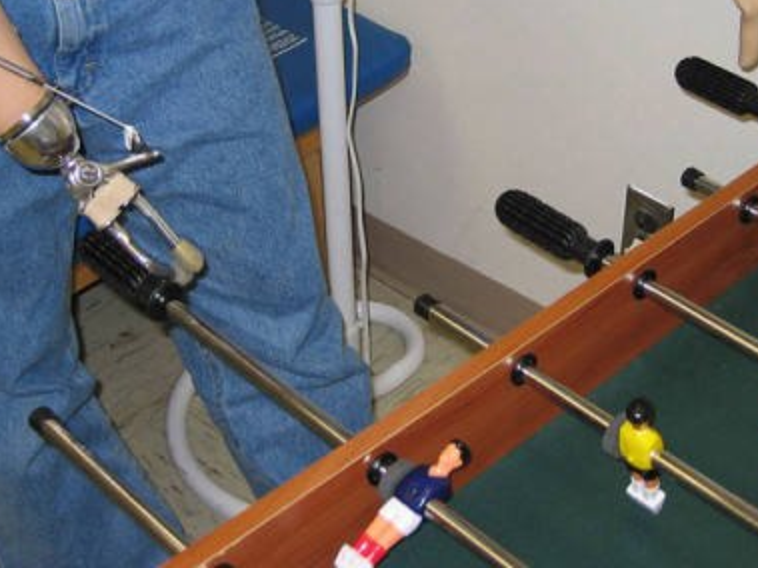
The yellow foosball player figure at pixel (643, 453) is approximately 0.03 m in width.
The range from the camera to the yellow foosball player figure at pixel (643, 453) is 1.27 m.
